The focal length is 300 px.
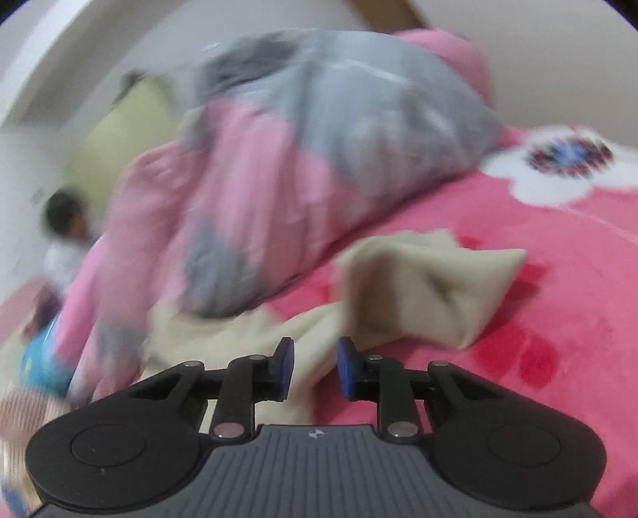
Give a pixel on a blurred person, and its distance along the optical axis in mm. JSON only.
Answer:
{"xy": [64, 223], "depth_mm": 869}

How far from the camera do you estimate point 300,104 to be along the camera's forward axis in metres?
0.379

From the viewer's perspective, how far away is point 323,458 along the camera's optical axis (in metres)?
0.048

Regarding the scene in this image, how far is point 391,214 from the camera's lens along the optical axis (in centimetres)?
37.7

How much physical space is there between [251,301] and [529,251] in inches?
13.80

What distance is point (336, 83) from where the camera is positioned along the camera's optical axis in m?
0.352

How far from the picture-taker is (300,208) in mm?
383

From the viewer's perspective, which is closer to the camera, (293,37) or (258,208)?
(258,208)

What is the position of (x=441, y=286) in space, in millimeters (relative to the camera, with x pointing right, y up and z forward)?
(80, -8, 178)

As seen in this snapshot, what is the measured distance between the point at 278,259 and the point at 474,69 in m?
0.453

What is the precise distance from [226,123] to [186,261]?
223mm

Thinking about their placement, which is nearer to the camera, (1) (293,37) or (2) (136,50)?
(1) (293,37)

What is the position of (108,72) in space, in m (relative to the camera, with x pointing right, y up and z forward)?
(-1.918, 1.852, 1.742)

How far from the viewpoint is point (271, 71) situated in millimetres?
447

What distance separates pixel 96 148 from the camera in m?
1.663

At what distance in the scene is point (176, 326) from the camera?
405 mm

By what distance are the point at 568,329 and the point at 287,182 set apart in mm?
350

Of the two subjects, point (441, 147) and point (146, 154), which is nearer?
point (441, 147)

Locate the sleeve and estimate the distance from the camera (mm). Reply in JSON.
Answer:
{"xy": [423, 291], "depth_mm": 184}
